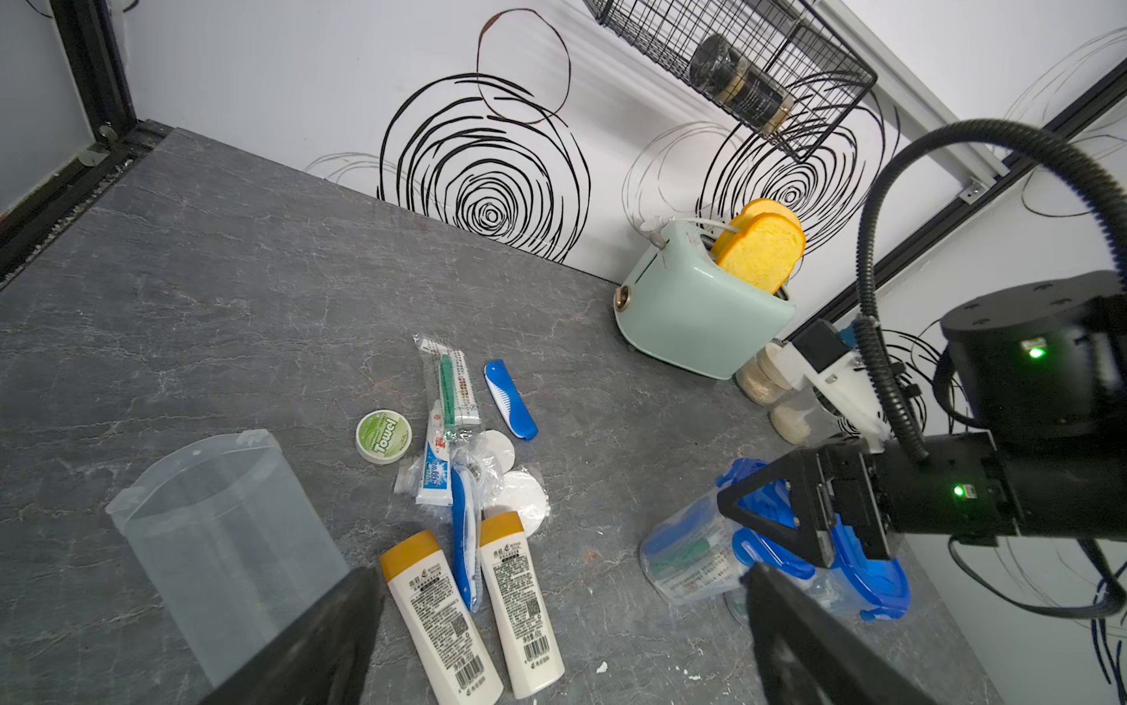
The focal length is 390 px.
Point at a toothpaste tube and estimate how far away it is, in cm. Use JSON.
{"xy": [434, 471], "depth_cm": 33.6}
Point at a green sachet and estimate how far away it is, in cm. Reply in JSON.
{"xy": [455, 381], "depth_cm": 39.5}
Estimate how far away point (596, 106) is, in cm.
53.4
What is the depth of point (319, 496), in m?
0.307
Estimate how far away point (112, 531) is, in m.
0.243
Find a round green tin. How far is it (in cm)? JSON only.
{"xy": [384, 436], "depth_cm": 34.9}
